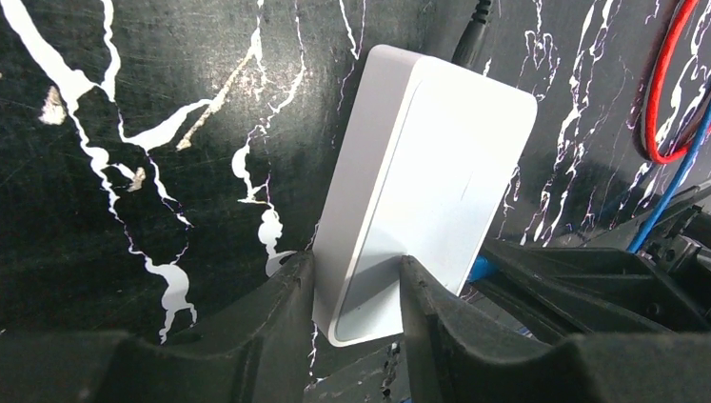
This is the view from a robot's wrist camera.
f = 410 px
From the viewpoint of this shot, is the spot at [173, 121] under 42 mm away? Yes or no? no
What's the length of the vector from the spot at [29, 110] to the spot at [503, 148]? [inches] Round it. 5 in
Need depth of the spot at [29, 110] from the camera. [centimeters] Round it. 9 cm
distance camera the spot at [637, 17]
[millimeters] 210 mm
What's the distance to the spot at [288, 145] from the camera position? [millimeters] 127 mm
